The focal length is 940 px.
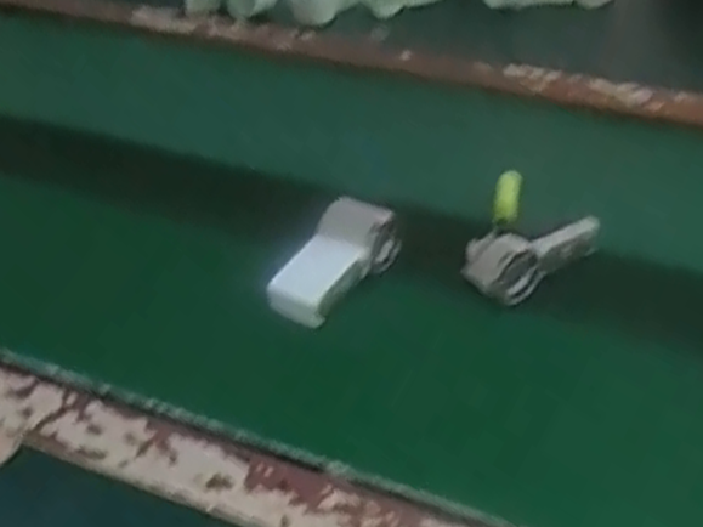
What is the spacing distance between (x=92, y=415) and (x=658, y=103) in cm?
49.6

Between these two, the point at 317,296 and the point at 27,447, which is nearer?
the point at 27,447

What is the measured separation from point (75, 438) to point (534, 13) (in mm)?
608

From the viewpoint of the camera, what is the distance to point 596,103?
769 millimetres

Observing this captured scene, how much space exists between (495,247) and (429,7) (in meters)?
0.40

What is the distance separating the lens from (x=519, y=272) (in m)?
0.59

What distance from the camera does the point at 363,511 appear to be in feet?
1.58

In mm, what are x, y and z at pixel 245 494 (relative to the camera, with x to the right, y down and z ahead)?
(-55, 120, 490)

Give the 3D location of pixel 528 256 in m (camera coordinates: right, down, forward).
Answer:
(0.112, -0.004, 0.596)

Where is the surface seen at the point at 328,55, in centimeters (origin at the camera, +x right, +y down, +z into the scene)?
(-2.1, -18.7, 84.7)

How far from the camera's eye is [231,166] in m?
1.16

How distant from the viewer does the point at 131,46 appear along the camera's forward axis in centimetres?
107.3

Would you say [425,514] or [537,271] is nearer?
[425,514]

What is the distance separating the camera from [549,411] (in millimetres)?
920

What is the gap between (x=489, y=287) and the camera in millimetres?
588

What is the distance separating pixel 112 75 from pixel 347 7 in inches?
12.82

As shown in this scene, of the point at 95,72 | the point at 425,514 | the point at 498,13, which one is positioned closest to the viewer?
the point at 425,514

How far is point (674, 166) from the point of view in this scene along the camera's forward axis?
0.76 m

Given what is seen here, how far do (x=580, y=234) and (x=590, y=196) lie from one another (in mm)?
177

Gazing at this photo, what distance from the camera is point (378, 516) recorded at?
0.48m

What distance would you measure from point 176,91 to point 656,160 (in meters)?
0.56

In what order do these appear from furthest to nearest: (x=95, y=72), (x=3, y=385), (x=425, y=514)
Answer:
(x=95, y=72)
(x=3, y=385)
(x=425, y=514)

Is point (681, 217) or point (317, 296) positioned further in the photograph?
point (681, 217)
